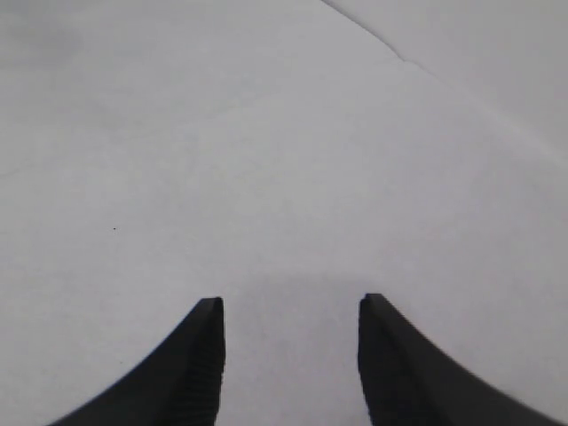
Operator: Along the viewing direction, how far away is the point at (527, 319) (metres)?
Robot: It's 0.231 m away.
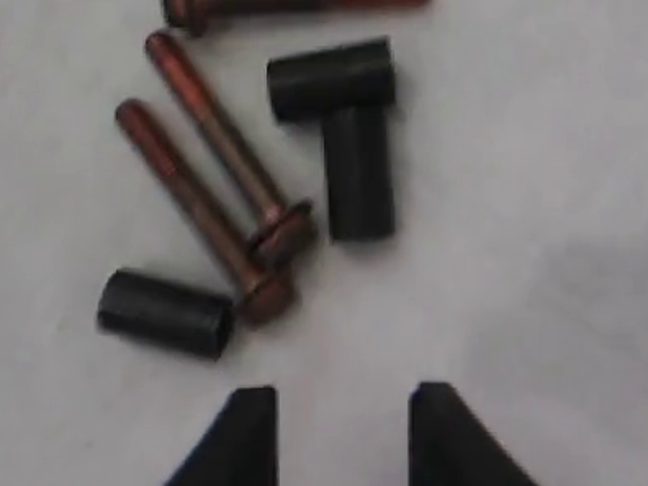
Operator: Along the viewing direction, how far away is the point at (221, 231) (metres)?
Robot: It's 0.220 m away.
